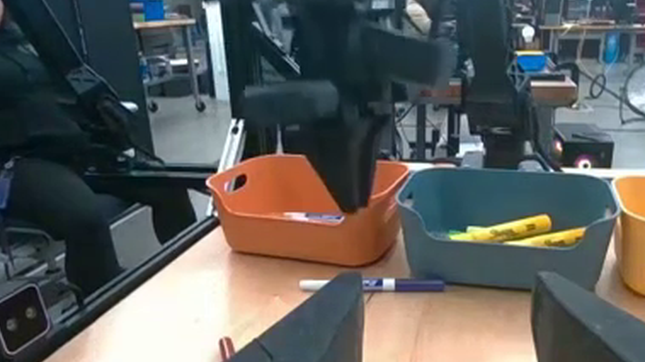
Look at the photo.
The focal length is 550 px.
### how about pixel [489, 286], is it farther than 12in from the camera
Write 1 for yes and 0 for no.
1

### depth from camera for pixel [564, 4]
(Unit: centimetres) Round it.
350cm

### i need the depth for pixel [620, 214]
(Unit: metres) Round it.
0.48m

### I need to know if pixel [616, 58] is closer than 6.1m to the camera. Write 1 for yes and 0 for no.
1

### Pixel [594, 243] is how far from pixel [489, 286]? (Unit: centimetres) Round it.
10cm

